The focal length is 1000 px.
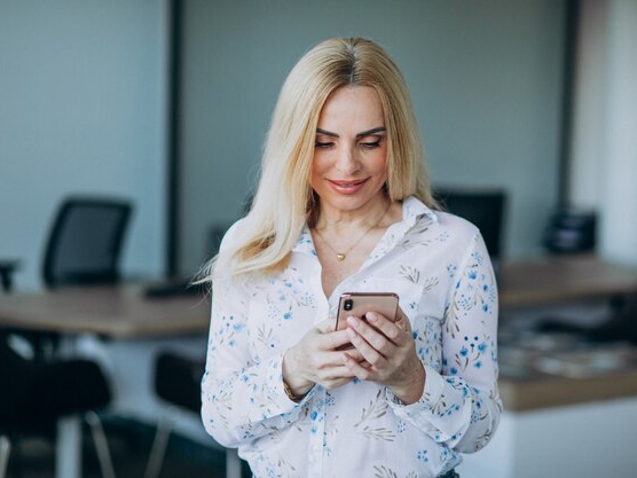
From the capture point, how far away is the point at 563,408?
237 cm

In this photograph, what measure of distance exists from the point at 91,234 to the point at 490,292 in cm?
405

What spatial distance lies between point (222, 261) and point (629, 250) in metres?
6.49

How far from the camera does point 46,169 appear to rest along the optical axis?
6.40 metres

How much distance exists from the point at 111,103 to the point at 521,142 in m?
3.83

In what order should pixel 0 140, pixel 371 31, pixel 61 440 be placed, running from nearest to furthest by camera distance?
1. pixel 61 440
2. pixel 0 140
3. pixel 371 31

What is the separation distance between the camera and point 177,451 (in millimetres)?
5019

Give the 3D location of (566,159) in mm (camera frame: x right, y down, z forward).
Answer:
(2227, -710, 8938)

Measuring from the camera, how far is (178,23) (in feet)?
22.3

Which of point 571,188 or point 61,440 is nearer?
point 61,440

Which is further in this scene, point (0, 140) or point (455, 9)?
point (455, 9)

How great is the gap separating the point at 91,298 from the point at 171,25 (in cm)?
297

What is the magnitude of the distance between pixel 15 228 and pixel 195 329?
2.94 meters

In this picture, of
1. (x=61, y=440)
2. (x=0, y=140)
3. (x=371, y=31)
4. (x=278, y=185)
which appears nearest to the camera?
(x=278, y=185)

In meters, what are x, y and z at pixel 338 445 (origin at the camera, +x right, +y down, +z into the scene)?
(0.03, 0.33, 1.62)

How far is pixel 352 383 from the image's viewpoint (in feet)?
5.36

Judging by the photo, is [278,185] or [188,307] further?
[188,307]

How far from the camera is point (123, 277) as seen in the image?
6.42m

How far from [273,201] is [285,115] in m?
0.16

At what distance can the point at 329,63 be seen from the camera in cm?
163

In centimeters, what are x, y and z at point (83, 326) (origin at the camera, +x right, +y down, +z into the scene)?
(-87, 32, 370)

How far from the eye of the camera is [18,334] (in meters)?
4.42

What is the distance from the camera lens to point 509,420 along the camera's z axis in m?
2.31
